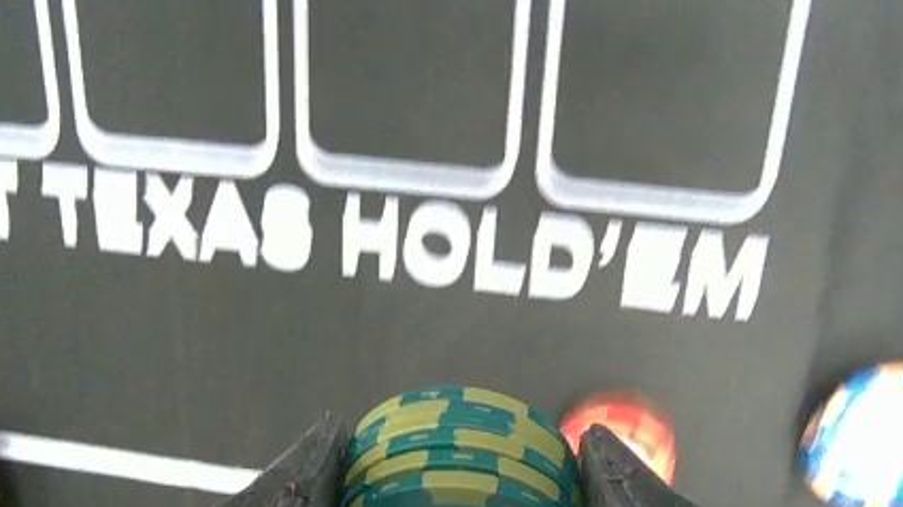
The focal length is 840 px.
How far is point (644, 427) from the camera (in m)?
0.272
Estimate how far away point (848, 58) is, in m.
0.237
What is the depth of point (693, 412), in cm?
28.6
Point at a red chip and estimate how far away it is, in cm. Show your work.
Location: (633, 418)
Opposite edges: (572, 412), (677, 447)
Span in pixels = √((677 - 572)² + (447 - 412)²) = 111 px
Actual span ≈ 3.7 cm
Distance from the camera = focal length × actual span / span in pixels = 840 × 3.7 / 111 = 28.0 cm
